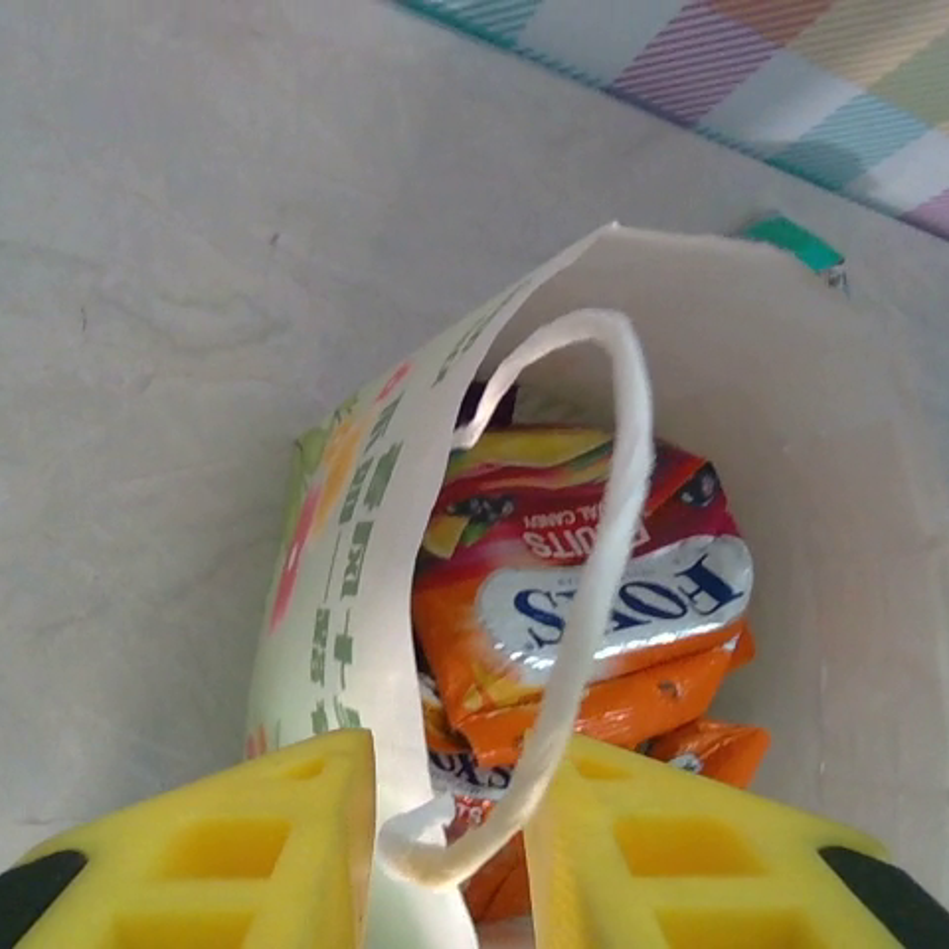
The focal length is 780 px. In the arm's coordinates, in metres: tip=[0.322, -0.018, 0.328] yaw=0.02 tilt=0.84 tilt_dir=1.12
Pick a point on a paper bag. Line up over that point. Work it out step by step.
Paper bag: pixel (781, 384)
Where the gripper would land: (144, 716)
Error right in the image ≈ 0.166 m
Error up in the image ≈ 0.107 m
Image right, in the arm's axes = (cos(yaw), sin(yaw)) = (cos(0.02), sin(0.02)) = (1.000, 0.020)
Image up, in the arm's axes = (-sin(yaw), cos(yaw)) = (-0.020, 1.000)
Move = error right × image right + error up × image up = 0.166 × (1.000, 0.020) + 0.107 × (-0.020, 1.000) = (0.164, 0.110) m
Target = tip + move = (0.322, -0.018) + (0.164, 0.110) = (0.486, 0.092) m
Distance to move = √(0.164² + 0.110²) = 0.197 m
Lined up to begin with (within 0.02 m)? 0.197 ≥ 0.02, so no
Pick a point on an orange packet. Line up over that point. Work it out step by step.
Orange packet: pixel (515, 522)
Where the gripper would land: (144, 716)
Error right in the image ≈ 0.082 m
Error up in the image ≈ 0.059 m
Image right, in the arm's axes = (cos(yaw), sin(yaw)) = (cos(0.02), sin(0.02)) = (1.000, 0.020)
Image up, in the arm's axes = (-sin(yaw), cos(yaw)) = (-0.020, 1.000)
Move = error right × image right + error up × image up = 0.082 × (1.000, 0.020) + 0.059 × (-0.020, 1.000) = (0.081, 0.061) m
Target = tip + move = (0.322, -0.018) + (0.081, 0.061) = (0.403, 0.043) m
Distance to move = √(0.081² + 0.061²) = 0.101 m
Lined up to begin with (within 0.02 m)? 0.101 ≥ 0.02, so no
